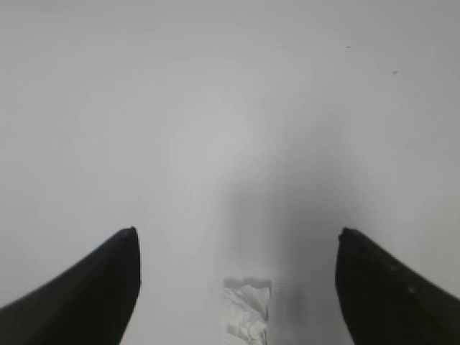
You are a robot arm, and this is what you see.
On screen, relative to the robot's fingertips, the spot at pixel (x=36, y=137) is higher.
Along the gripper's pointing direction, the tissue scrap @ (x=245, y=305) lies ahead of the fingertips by 0.164 m.
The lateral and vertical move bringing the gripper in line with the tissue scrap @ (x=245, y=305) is 0.009 m to the right and 0.169 m down.
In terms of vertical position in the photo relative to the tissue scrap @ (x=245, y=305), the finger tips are further up.
